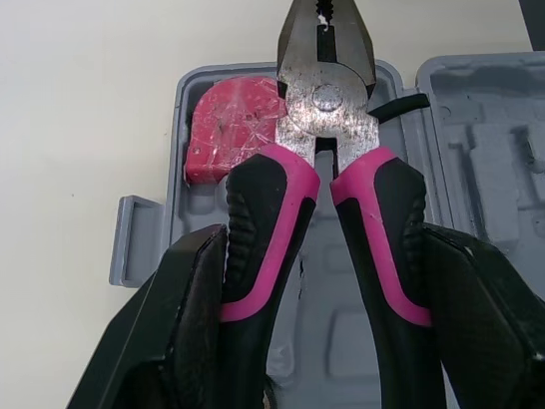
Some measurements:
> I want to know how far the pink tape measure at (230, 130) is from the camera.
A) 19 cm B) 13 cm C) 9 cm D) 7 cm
A
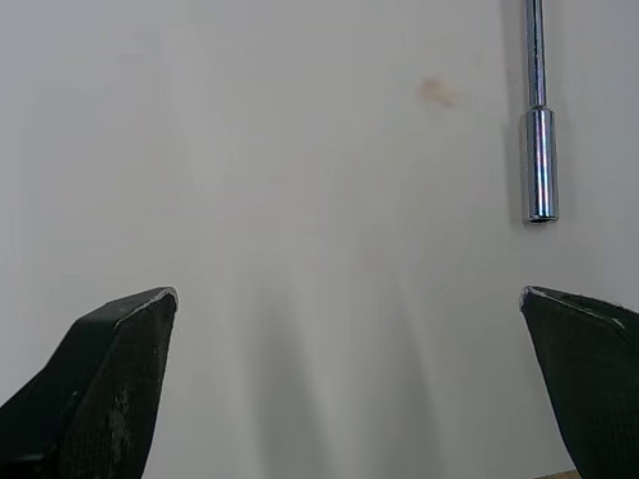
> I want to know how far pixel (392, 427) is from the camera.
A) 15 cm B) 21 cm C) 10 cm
A
